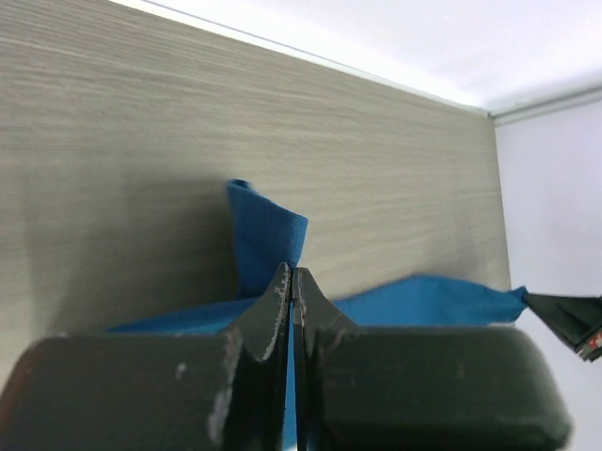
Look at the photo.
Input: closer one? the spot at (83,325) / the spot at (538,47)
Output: the spot at (83,325)
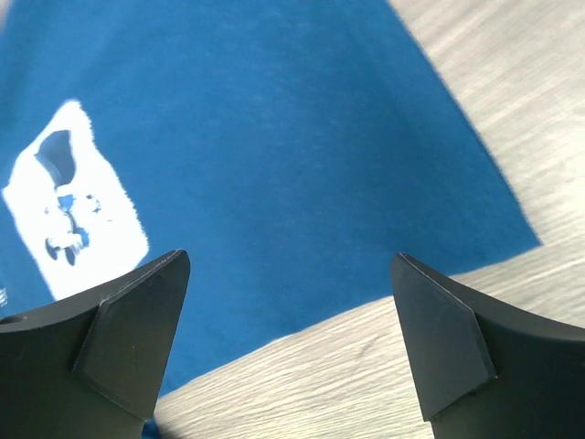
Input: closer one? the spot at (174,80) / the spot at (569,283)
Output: the spot at (569,283)
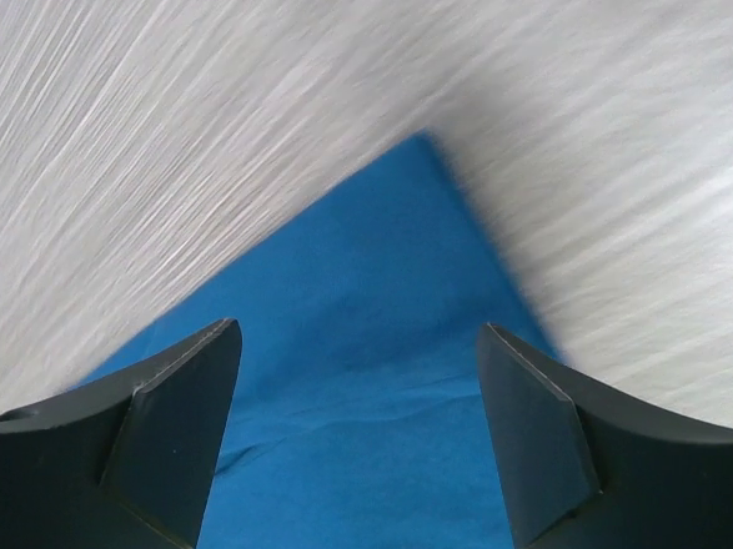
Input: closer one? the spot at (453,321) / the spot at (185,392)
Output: the spot at (185,392)
